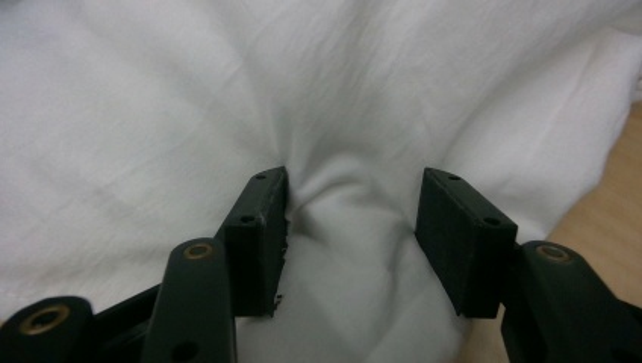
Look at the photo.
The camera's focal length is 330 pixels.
| closer: the point at (147, 43) or the point at (512, 185) | point at (512, 185) |
| closer: the point at (211, 120) or the point at (526, 300) | point at (526, 300) |
| closer: the point at (408, 91) or the point at (185, 256) | point at (185, 256) |
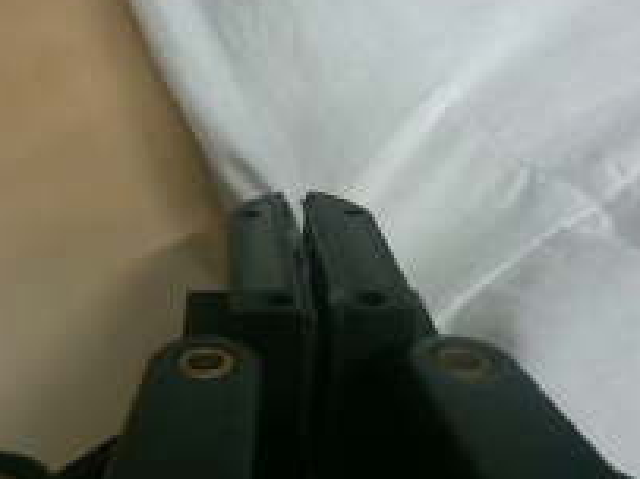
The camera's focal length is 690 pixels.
| closer: the point at (342, 42) or the point at (307, 439) | point at (307, 439) |
| closer: the point at (241, 436) or the point at (96, 398) | point at (241, 436) |
| closer: the point at (307, 61) or the point at (247, 392) | point at (247, 392) |
